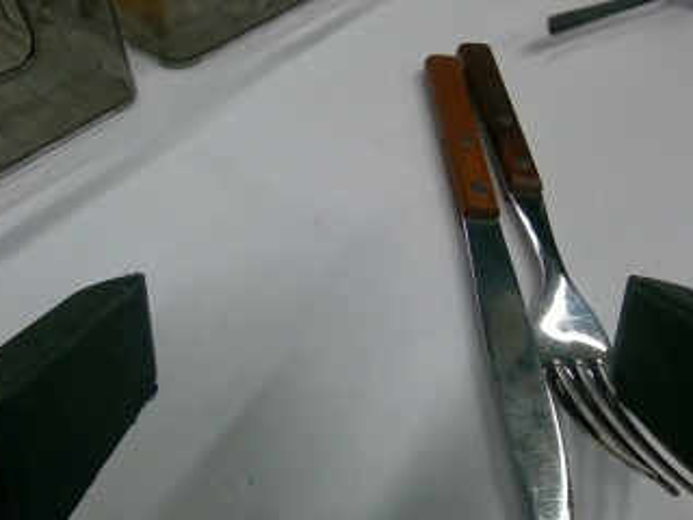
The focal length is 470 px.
<question>I'm wondering how far the fork tines at <585, 380> is from the knife blade at <503, 358>. Answer in m.</question>
<answer>0.023</answer>
<question>the knife blade at <503, 358> further from lens than point <691, 105>
(Y/N)</question>
<answer>N.</answer>
<question>If I'm looking through this camera, how far away is the fork tines at <585, 380>, in m?</question>
<answer>0.130</answer>
<question>Can you tell how far point <650, 313> is from the camera, in m?</question>
<answer>0.077</answer>
